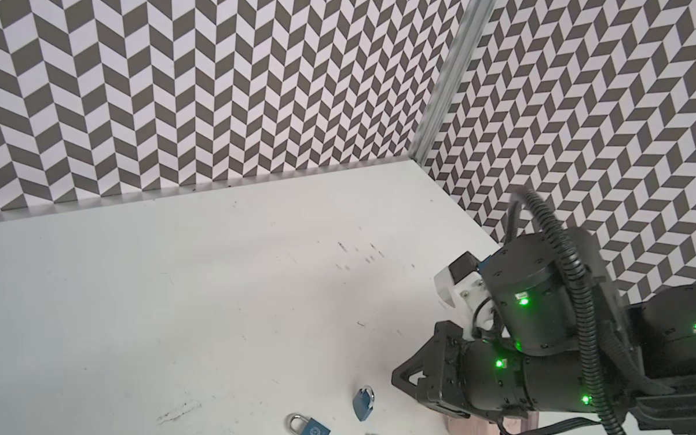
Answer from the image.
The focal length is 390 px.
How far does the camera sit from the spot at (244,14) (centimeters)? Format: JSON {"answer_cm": 52.8}
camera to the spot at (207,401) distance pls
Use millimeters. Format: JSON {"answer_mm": 360}
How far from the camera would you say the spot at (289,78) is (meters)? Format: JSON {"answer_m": 0.615}
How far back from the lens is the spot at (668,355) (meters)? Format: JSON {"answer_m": 0.204}
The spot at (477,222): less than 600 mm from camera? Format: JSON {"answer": false}
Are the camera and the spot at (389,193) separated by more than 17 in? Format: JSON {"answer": true}
